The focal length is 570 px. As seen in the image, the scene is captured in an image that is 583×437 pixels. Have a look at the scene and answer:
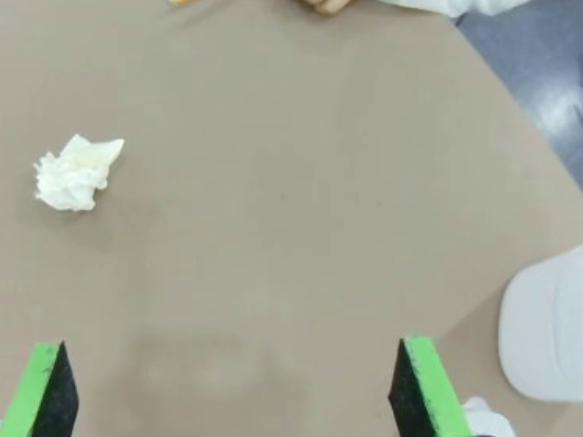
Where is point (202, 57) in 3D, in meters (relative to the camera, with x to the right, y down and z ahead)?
(-0.083, -0.153, 0.521)

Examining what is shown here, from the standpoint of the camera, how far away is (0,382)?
1.354 feet

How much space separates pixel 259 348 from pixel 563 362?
24.7 centimetres

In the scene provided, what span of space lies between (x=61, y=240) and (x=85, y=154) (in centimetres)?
7.6

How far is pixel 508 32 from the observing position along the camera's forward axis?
1795 millimetres

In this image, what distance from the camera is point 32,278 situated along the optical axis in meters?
0.440

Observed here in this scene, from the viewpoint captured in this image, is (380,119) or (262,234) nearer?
(262,234)

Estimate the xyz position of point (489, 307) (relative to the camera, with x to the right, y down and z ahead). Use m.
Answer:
(0.186, 0.084, 0.510)

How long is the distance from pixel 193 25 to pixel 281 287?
10.44 inches

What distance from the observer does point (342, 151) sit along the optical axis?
52.1 centimetres

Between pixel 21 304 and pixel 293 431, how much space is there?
0.249 meters

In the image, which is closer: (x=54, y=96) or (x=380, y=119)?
(x=54, y=96)

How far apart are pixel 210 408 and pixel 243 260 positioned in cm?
12.6

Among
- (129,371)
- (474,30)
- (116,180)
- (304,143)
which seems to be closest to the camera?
(129,371)

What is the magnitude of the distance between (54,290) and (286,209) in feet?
0.691

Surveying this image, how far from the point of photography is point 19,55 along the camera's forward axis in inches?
19.19

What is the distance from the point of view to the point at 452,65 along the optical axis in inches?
22.51

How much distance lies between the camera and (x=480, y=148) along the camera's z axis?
0.552 m

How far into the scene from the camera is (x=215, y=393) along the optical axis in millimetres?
446

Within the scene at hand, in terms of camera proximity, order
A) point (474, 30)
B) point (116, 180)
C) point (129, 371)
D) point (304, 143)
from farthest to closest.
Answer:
point (474, 30) → point (304, 143) → point (116, 180) → point (129, 371)

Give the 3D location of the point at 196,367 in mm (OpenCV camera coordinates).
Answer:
(-76, 122, 449)

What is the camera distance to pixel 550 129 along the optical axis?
1.715 m
